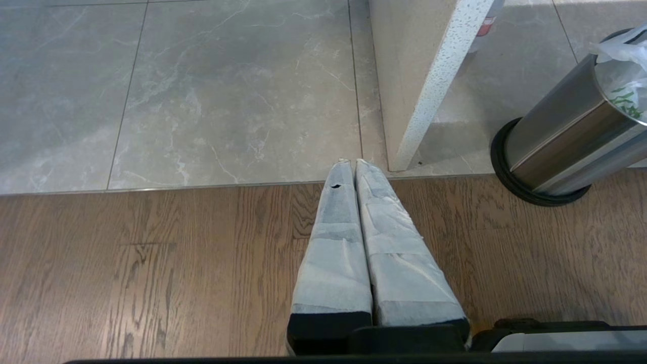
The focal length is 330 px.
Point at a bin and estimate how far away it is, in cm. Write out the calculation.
Location: (560, 142)
Edge pixels: (547, 94), (613, 172)
Span in pixels = sqrt((613 - 547)**2 + (172 - 94)**2) = 102 px
Actual span ~ 18.9 cm
Depth = focal length * actual span / span in pixels = 330 * 18.9 / 102 = 61.1 cm
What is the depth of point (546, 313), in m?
0.69
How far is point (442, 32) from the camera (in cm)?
41.0
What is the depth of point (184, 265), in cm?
73.8
